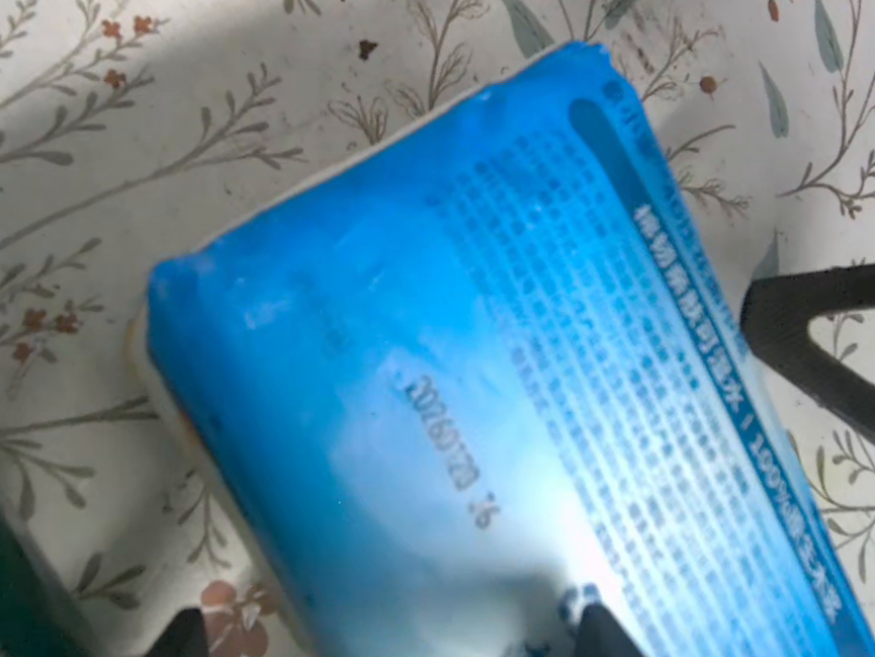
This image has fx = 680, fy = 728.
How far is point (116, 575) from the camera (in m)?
0.132
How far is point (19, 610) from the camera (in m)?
0.080
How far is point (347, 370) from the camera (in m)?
0.085
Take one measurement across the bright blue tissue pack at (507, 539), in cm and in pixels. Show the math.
Physical span ≈ 8.0 cm
Edges: (303, 646), (767, 404)
Span in pixels = √((767 − 303)² + (646 − 404)²) = 523 px
